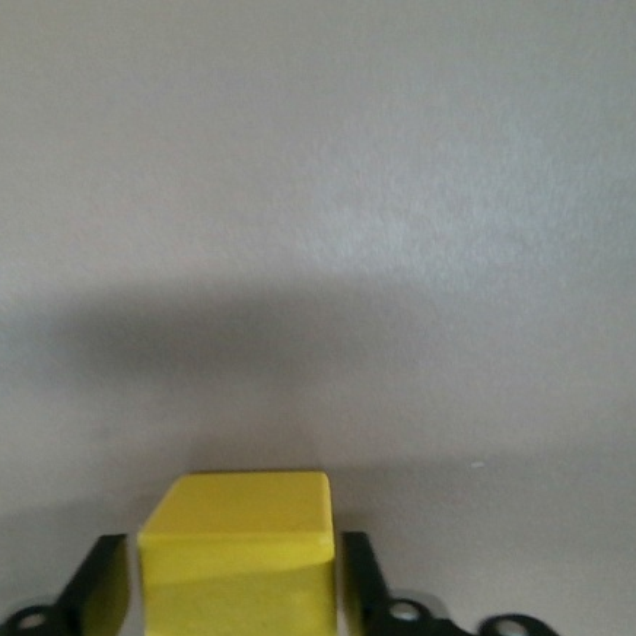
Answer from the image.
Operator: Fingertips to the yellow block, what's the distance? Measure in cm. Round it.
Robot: 3
